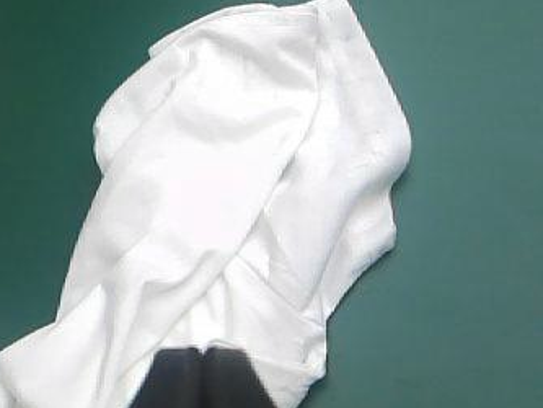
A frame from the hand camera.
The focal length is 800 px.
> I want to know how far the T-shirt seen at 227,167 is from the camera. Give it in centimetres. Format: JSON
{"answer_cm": 42.7}
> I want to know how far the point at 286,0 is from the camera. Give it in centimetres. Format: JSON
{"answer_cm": 47.5}
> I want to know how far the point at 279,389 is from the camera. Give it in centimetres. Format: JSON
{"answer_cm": 37.5}
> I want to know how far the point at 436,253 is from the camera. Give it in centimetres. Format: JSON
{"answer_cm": 40.9}
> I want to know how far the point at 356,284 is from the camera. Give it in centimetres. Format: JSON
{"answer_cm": 40.7}
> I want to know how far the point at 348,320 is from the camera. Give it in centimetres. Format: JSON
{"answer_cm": 40.1}
